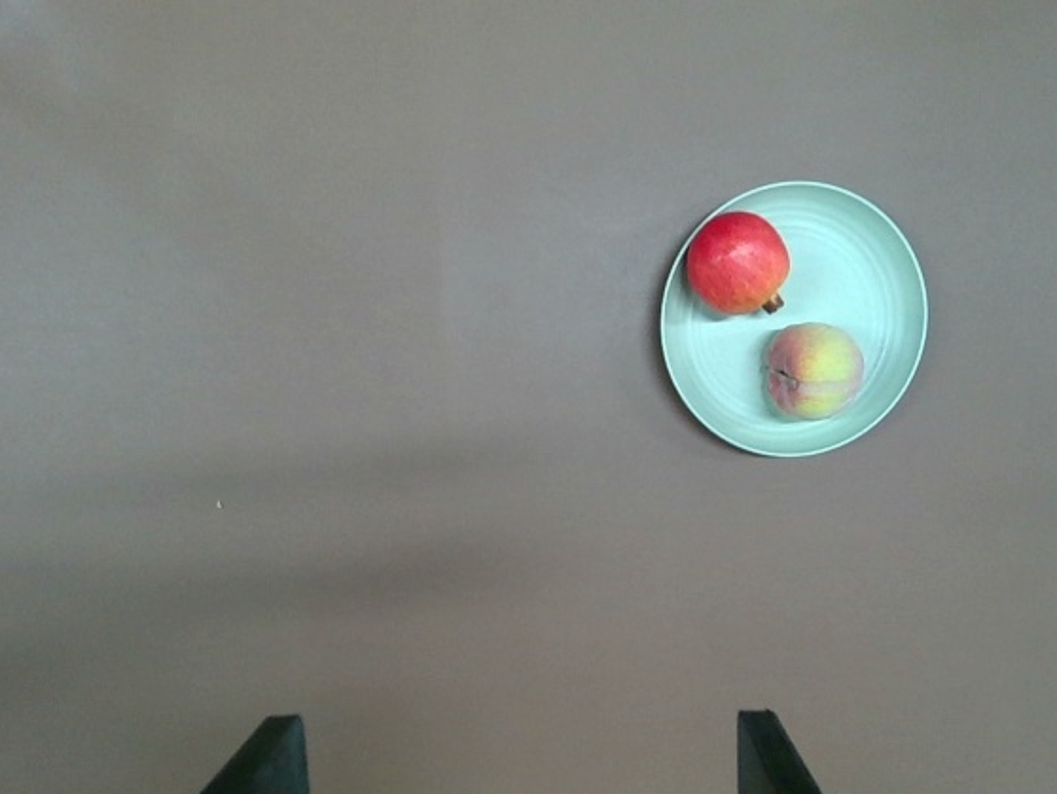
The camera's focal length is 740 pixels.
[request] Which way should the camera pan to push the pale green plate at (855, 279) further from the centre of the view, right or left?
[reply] left
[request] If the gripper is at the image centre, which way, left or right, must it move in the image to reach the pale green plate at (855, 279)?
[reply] right
